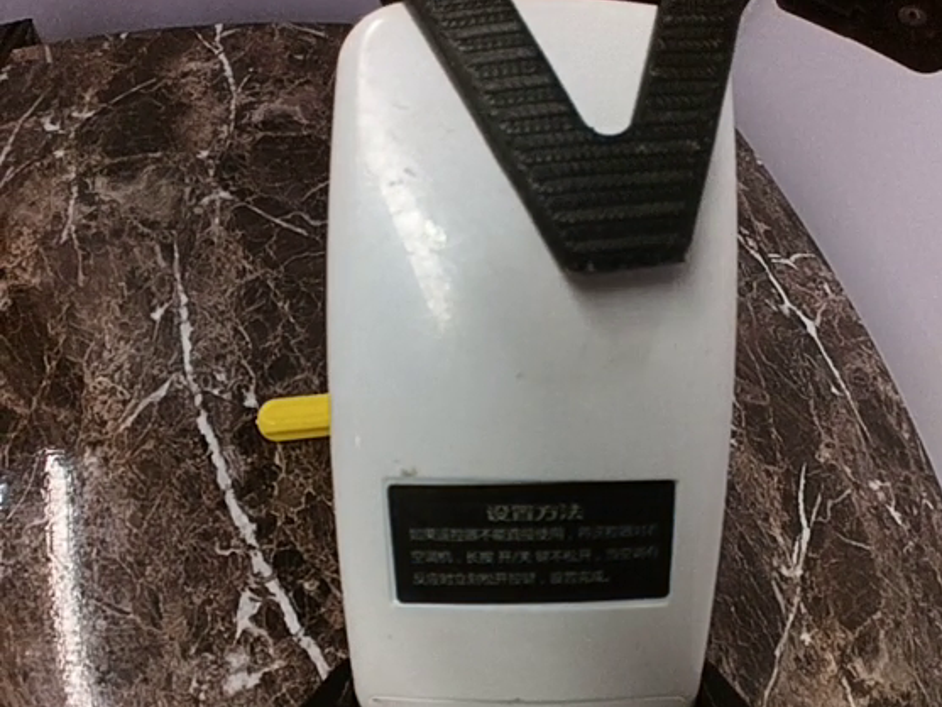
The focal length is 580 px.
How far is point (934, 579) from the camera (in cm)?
34.6
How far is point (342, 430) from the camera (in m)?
0.07
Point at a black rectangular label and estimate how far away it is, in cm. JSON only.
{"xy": [538, 542], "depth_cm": 7.1}
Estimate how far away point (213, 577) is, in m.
0.21
